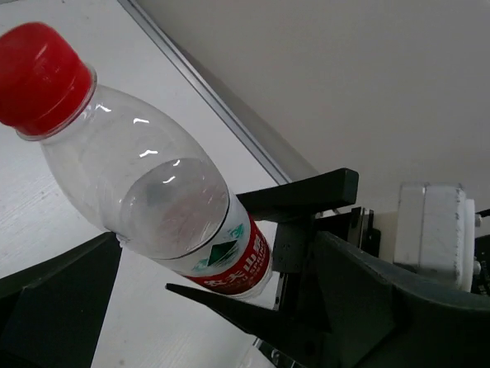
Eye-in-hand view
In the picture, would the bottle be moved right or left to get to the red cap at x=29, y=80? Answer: left
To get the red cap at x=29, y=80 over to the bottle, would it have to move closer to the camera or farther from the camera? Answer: farther
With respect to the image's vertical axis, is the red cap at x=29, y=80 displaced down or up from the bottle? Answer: up
